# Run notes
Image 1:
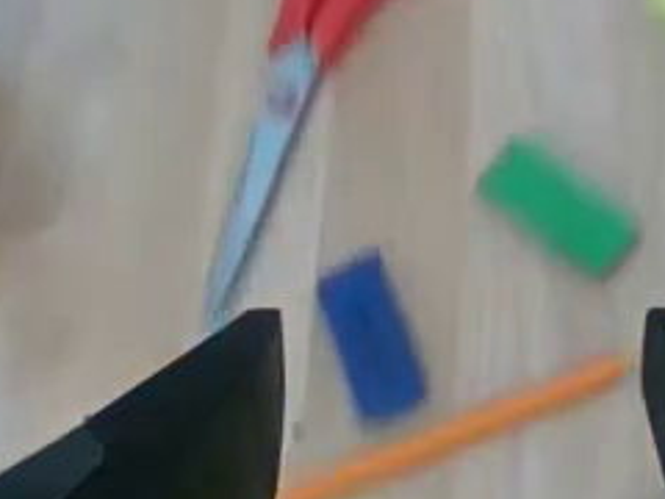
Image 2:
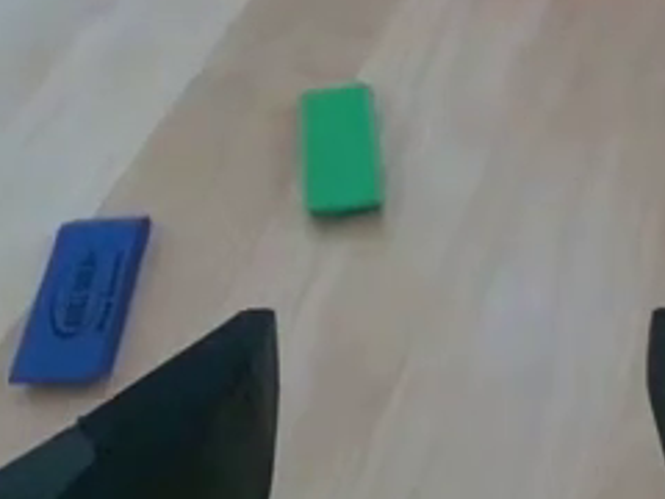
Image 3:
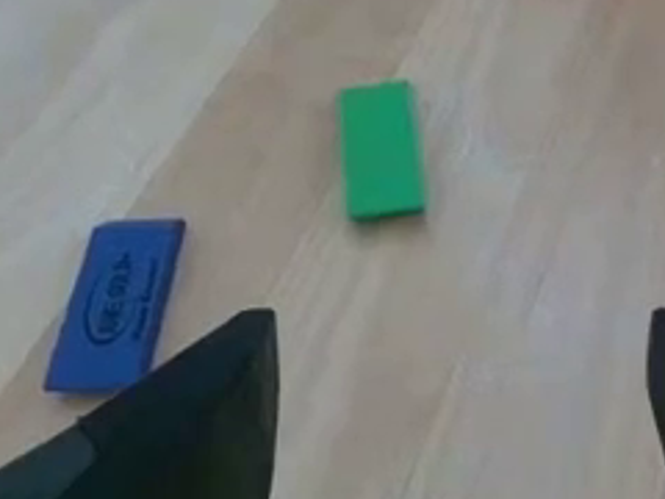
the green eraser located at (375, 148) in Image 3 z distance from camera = 226 millimetres
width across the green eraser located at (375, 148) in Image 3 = 20 millimetres
